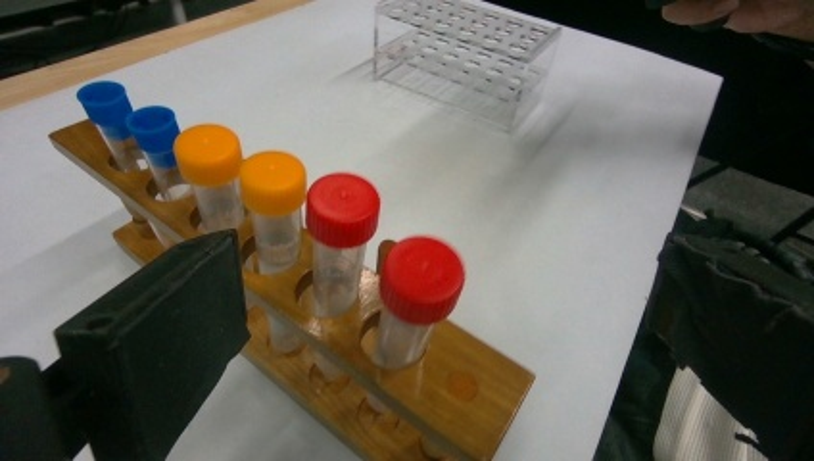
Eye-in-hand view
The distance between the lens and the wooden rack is 127 mm.
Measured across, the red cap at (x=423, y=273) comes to 20 mm.
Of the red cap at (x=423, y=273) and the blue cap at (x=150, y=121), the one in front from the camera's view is the red cap.
